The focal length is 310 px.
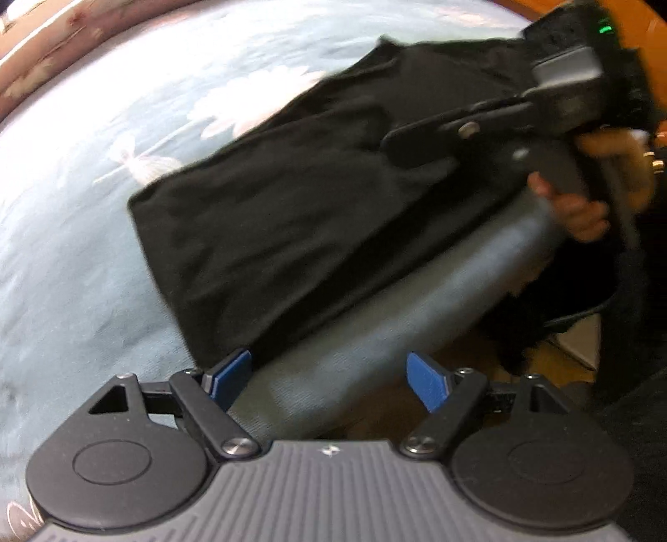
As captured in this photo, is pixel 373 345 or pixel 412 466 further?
pixel 373 345

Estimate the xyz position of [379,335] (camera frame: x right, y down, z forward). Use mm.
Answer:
(31, 33, 185)

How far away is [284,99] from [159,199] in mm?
168

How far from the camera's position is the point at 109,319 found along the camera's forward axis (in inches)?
7.36

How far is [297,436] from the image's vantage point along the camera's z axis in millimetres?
167

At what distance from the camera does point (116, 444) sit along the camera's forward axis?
52 mm

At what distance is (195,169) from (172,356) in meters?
0.152

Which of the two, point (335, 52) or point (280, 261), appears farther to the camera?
point (335, 52)

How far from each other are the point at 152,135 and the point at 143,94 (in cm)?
13.0

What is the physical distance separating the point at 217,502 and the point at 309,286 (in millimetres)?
151

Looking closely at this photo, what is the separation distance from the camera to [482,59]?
1.081 feet

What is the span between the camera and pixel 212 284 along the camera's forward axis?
0.626 ft

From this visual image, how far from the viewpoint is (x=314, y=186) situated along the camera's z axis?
21.9cm

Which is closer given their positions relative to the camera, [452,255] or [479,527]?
[479,527]

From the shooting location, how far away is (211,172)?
22.9 centimetres

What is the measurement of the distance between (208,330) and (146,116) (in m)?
0.292

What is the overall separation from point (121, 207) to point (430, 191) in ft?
0.858

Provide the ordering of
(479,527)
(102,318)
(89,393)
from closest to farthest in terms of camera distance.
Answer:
1. (479,527)
2. (89,393)
3. (102,318)

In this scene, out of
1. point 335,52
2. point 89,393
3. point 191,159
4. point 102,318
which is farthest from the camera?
point 335,52

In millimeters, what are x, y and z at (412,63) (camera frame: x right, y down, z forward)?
(104, -274, 309)

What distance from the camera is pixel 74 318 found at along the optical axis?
186 millimetres

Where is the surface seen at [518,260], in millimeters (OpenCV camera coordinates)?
(146, -16, 207)

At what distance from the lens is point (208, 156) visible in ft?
0.764
